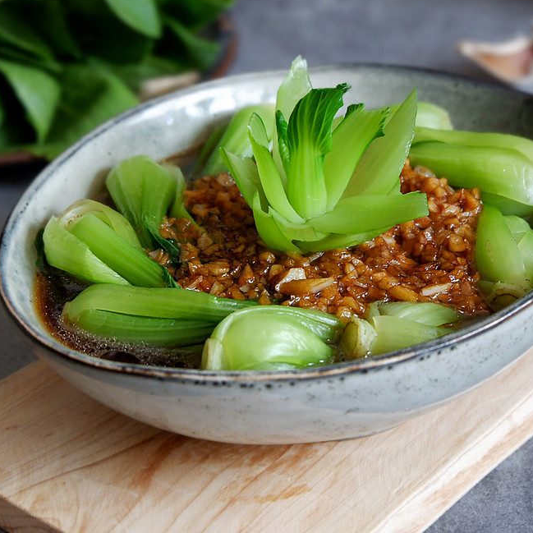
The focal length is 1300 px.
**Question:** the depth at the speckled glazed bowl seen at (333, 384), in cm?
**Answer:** 36.5

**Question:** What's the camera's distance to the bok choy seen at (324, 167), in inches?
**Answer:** 16.7

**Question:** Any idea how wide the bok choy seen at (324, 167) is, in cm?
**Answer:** 6.5

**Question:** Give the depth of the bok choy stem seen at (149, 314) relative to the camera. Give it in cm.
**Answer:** 40.6

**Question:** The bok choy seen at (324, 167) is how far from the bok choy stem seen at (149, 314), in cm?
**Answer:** 7.4

